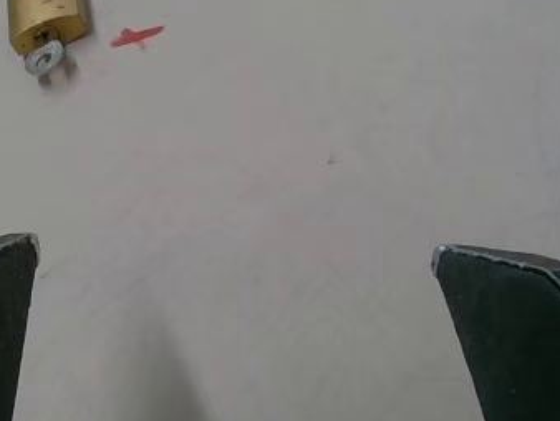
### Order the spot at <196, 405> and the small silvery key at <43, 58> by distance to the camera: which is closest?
The spot at <196, 405>

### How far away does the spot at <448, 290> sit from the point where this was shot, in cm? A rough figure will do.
~10 centimeters

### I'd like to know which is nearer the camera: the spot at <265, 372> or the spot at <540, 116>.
The spot at <265, 372>

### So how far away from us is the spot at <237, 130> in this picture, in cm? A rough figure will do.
~18 centimeters

